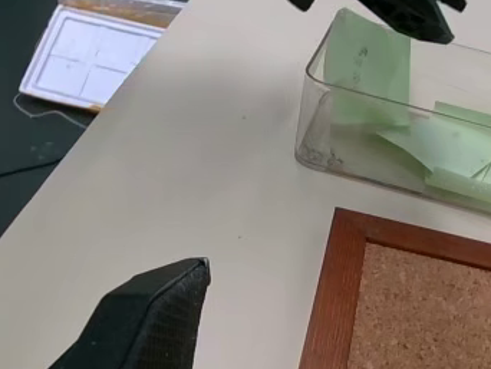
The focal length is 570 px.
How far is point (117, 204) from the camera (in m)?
0.28
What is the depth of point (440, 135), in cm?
30.7
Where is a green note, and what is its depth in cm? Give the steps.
Location: (366, 58)
Edge pixels: (325, 67), (409, 67)
Span in the image = 409 - 325 = 84 px
Physical span ~ 5.5 cm
Distance = focal length * physical span / span in the image = 570 * 5.5 / 84 = 37.3 cm
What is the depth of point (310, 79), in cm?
30.8
